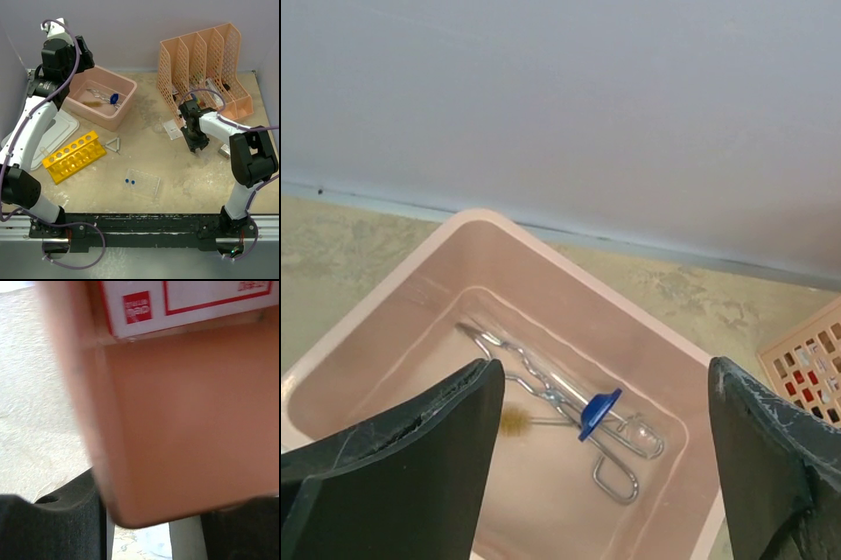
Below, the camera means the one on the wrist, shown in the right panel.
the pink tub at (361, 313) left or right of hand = left
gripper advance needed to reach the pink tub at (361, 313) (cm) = 12.9
